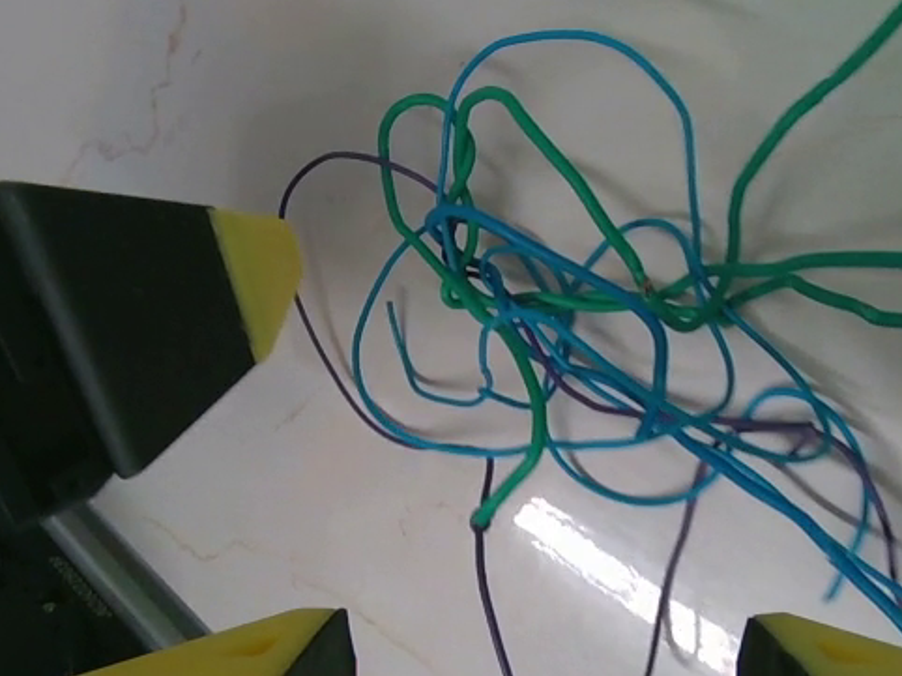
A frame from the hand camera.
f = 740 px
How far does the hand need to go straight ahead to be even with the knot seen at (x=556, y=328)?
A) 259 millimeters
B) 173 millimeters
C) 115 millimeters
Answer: C)
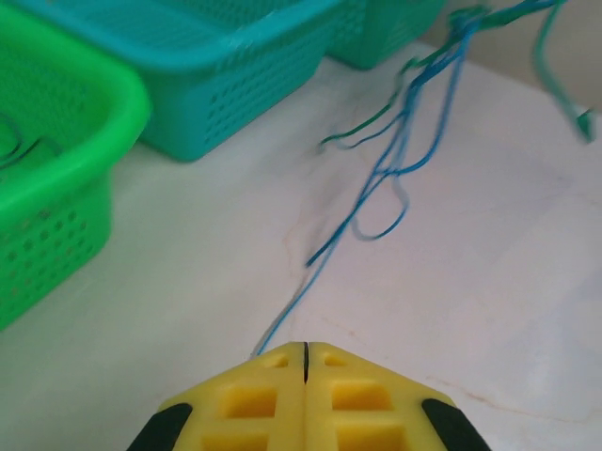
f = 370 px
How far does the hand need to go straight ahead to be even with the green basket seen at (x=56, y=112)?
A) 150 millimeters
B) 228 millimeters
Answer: A)
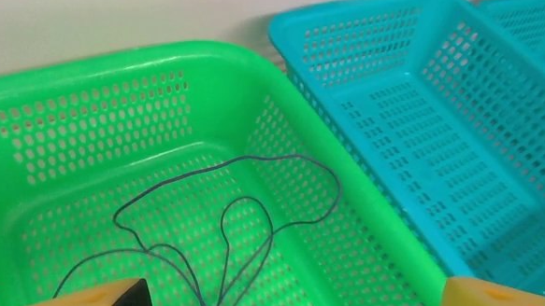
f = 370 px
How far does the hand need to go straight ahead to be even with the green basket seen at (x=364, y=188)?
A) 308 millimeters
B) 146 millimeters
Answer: B)
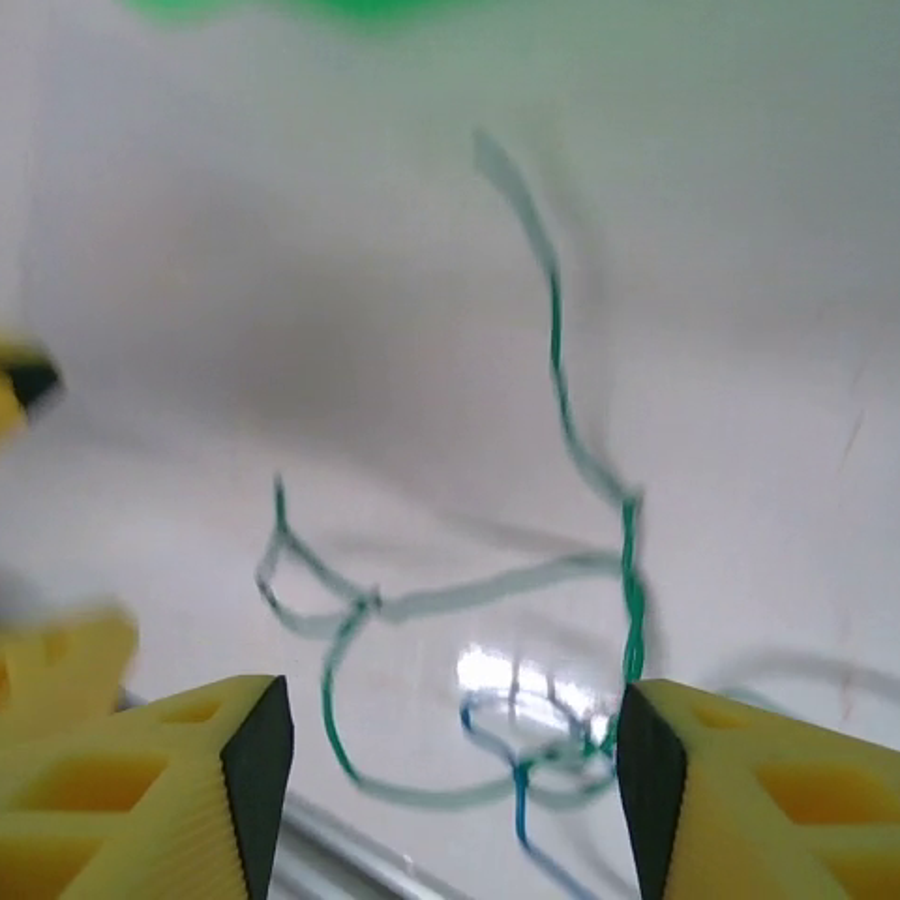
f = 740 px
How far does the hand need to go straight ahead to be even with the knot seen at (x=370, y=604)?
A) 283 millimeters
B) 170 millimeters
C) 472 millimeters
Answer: B)
